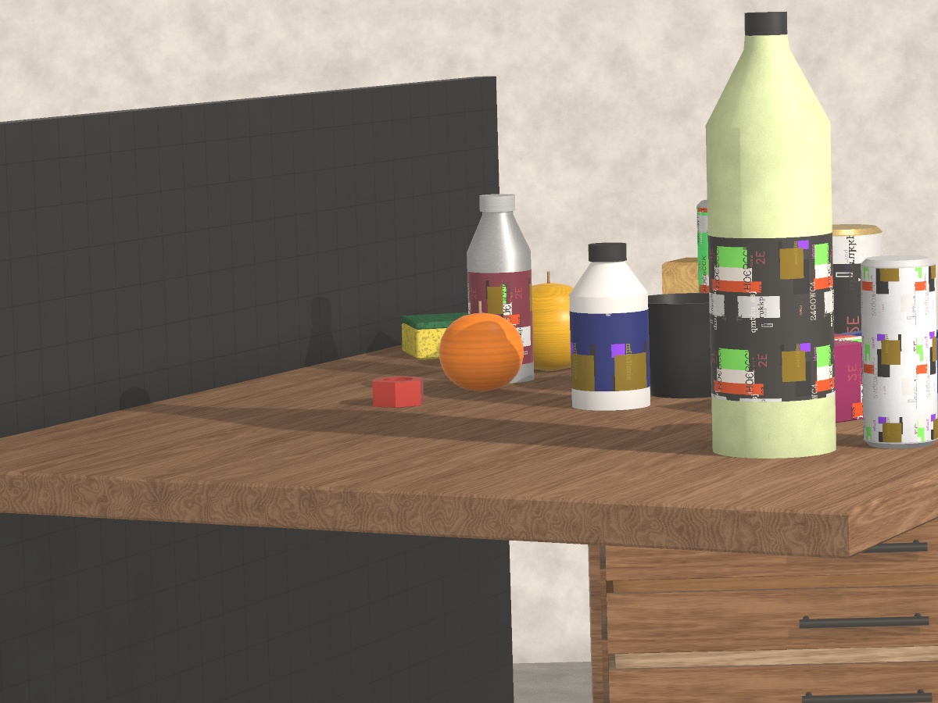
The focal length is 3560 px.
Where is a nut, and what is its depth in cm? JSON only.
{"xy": [398, 391], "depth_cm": 283.5}
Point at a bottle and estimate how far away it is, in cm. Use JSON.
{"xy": [503, 272], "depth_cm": 296.7}
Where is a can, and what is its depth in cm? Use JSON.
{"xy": [899, 351], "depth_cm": 251.1}
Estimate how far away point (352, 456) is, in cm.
256.6
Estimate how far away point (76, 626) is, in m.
2.823
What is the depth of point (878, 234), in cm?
295.9
